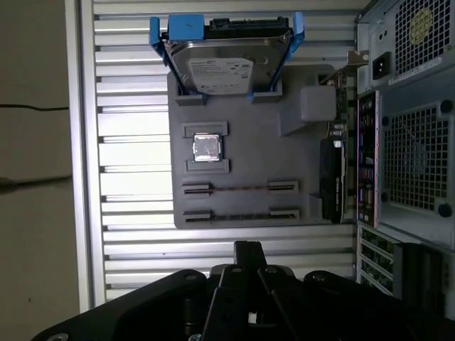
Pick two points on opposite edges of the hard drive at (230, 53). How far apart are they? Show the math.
Actual span ≈ 10.9 cm
Edges: (161, 55), (291, 53)
Apparent span = √((291 - 161)² + (55 - 53)²) = 130 px
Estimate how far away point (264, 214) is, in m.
0.36
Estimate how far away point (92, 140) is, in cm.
36.7
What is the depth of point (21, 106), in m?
1.15
